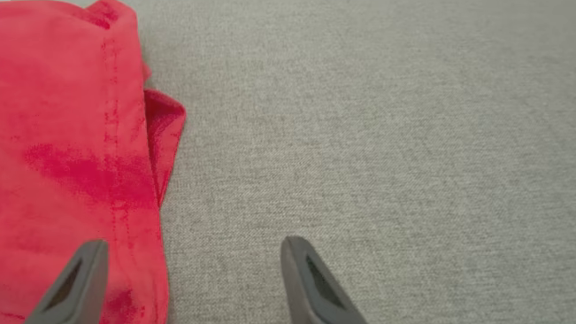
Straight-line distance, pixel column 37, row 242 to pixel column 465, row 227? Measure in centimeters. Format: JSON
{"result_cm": 15.2}
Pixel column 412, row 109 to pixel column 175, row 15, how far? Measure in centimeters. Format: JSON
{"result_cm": 17.9}
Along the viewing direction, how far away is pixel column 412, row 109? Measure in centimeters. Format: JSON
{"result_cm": 22.3}
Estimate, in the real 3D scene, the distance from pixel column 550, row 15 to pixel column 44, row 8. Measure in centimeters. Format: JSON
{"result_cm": 31.6}
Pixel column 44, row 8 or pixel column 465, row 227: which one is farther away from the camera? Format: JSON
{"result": "pixel column 44, row 8"}
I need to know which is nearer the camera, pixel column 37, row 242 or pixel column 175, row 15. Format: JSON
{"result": "pixel column 37, row 242"}
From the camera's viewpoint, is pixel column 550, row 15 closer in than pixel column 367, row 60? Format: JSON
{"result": false}
